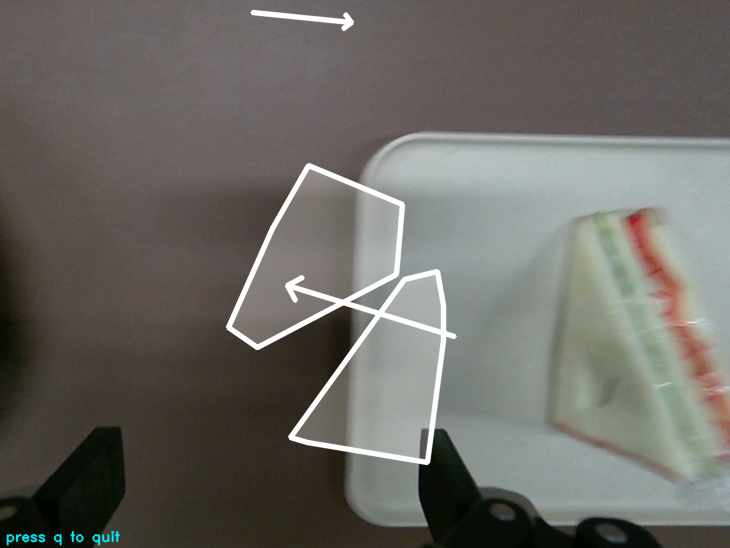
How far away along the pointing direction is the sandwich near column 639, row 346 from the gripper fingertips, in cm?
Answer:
9.9cm
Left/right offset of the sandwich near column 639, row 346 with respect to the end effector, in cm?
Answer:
Right by 18.1cm
